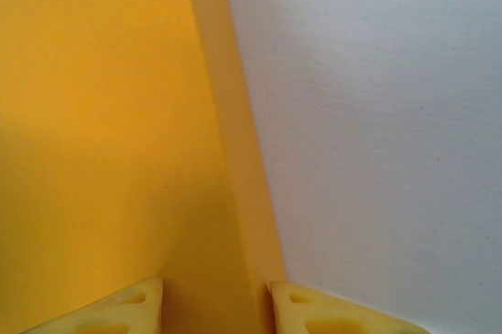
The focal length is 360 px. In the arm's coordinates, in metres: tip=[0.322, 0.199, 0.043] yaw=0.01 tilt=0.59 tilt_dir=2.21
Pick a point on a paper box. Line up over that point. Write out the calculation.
Paper box: pixel (83, 154)
Where the gripper would land: (217, 298)
Error right in the picture ≈ -0.038 m
Error up in the picture ≈ 0.038 m
Picture right, in the arm's axes = (cos(yaw), sin(yaw)) = (cos(0.01), sin(0.01)) = (1.000, 0.010)
Picture up, in the arm's axes = (-sin(yaw), cos(yaw)) = (-0.010, 1.000)
Move = error right × picture right + error up × picture up = -0.038 × (1.000, 0.010) + 0.038 × (-0.010, 1.000) = (-0.038, 0.038) m
Target = tip + move = (0.322, 0.199) + (-0.038, 0.038) = (0.284, 0.237) m
Length of the move = √((-0.038)² + 0.038²) = 0.054 m
Lined up before the move (within 0.02 m)? 0.054 ≥ 0.02, so no
